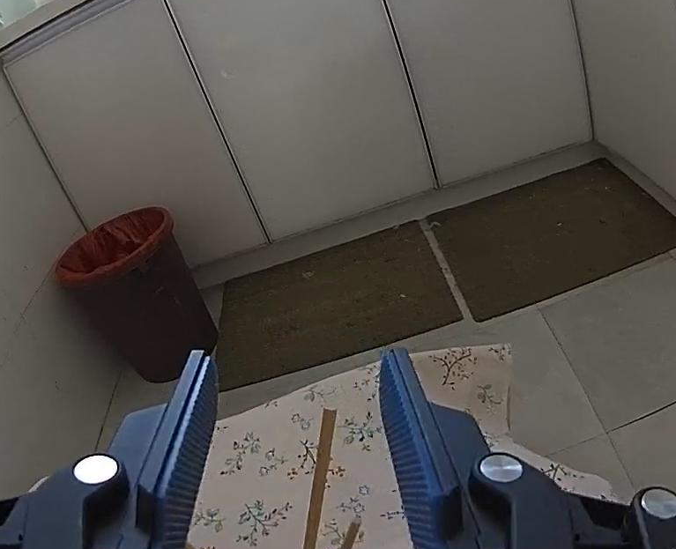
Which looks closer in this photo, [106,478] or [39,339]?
[106,478]

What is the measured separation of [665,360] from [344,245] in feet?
2.552

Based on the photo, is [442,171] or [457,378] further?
[442,171]

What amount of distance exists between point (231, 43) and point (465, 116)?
0.515 m

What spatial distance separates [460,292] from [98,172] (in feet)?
2.657

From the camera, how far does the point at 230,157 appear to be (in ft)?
3.667

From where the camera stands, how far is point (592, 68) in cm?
102.4

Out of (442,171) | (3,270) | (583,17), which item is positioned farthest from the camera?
(442,171)

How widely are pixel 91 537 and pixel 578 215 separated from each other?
1.178m

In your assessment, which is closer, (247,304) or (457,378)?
(457,378)

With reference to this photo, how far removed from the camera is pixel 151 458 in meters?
0.084

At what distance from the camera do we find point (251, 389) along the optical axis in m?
0.996

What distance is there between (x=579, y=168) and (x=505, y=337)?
1.846 feet

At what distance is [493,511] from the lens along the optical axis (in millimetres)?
71

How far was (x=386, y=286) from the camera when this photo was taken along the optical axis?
1.123m

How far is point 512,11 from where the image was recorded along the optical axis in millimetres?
983

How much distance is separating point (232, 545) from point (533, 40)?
1065 millimetres

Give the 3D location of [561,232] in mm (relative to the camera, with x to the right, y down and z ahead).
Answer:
(470, -82, 1071)

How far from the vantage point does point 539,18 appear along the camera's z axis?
99.5 centimetres

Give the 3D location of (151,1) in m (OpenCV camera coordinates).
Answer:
(-0.358, -0.527, 0.913)

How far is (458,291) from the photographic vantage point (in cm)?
104.2

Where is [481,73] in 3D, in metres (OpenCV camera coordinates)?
(0.307, -0.415, 1.058)

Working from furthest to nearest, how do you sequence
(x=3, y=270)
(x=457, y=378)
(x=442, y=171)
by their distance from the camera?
(x=442, y=171), (x=3, y=270), (x=457, y=378)
